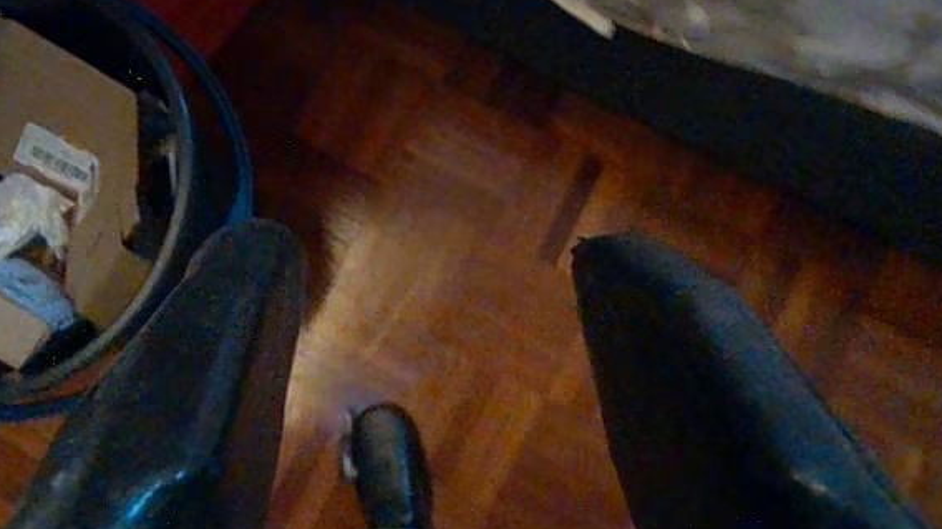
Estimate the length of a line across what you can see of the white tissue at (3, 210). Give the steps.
True span ~ 7.2 cm
Edges: (2, 180), (6, 258)
Span in pixels = sqrt((6 - 2)**2 + (258 - 180)**2) = 78 px
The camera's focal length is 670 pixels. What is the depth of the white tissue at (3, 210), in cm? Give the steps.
Depth = focal length * true span / span in pixels = 670 * 7.2 / 78 = 61.8 cm
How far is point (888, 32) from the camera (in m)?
0.412
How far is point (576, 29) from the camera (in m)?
0.569
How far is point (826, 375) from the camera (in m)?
0.689
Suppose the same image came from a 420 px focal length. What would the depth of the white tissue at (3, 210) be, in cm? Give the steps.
Depth = focal length * true span / span in pixels = 420 * 7.2 / 78 = 38.8 cm
